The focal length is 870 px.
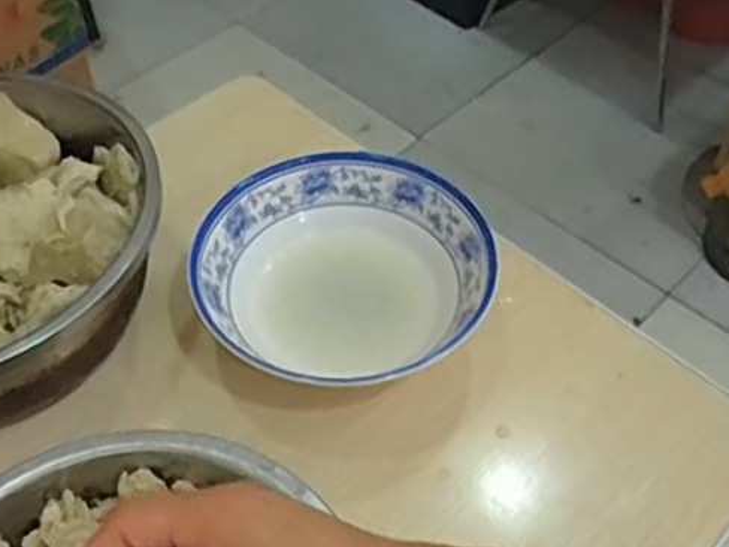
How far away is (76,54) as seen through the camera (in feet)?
5.266

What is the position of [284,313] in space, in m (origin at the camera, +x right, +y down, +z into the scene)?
(-0.053, 0.026, 0.568)

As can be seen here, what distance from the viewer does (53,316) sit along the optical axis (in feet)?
1.612

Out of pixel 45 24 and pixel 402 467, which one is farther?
pixel 45 24

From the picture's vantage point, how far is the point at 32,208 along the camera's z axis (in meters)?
0.558

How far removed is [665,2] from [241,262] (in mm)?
1506

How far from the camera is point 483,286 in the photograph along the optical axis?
1.790 ft

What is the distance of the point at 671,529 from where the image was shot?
20.39 inches

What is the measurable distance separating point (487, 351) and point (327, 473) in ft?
0.441

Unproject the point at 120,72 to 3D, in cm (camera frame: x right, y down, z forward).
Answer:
(-59.0, -48.5, 207.7)

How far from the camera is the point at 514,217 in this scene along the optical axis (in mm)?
1736

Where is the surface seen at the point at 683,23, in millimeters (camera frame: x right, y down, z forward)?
(801, -629, 2193)

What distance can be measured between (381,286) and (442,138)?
123.6 cm

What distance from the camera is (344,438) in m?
0.550

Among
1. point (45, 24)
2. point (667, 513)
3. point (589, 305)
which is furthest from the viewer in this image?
point (45, 24)

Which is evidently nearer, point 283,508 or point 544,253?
point 283,508

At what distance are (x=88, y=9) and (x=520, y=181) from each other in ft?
3.857

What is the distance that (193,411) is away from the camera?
561 mm

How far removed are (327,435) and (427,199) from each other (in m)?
0.176

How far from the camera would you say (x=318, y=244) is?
577mm

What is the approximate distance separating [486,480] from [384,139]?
1397 mm

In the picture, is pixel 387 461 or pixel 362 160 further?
pixel 362 160

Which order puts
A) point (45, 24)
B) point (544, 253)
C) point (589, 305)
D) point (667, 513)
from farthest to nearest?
point (544, 253), point (45, 24), point (589, 305), point (667, 513)
